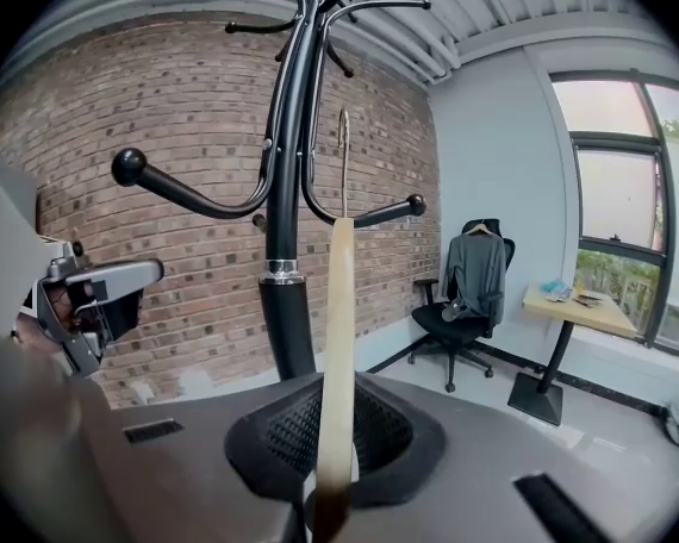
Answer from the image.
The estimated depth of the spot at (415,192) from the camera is 1281 mm.
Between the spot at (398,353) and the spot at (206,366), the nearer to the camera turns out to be the spot at (206,366).
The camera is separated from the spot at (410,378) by 1176 mm.
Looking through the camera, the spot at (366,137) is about 972 mm away.
